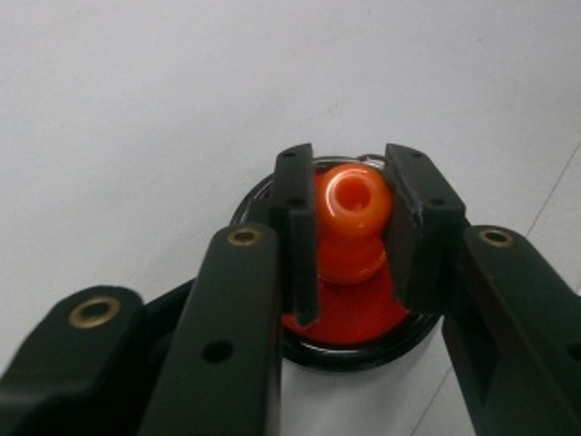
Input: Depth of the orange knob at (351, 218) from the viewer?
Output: 100 millimeters.
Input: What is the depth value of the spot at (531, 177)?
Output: 141 millimeters.
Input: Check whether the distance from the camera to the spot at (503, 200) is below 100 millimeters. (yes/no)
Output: No.
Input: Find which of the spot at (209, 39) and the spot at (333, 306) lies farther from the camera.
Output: The spot at (209, 39).
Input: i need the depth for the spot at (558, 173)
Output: 141 millimeters.
